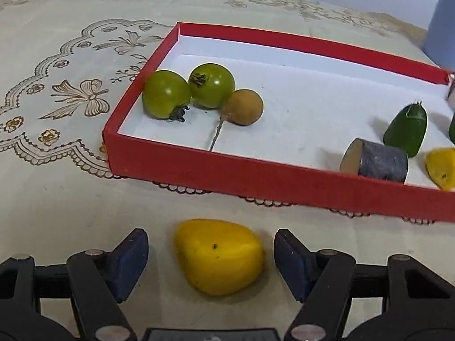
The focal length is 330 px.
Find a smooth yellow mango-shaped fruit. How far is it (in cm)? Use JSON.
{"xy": [220, 254], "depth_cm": 14.0}
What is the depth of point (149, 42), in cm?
35.8
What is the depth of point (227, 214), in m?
0.19
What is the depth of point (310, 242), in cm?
17.4
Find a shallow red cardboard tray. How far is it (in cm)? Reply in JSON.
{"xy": [141, 158], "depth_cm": 18.7}
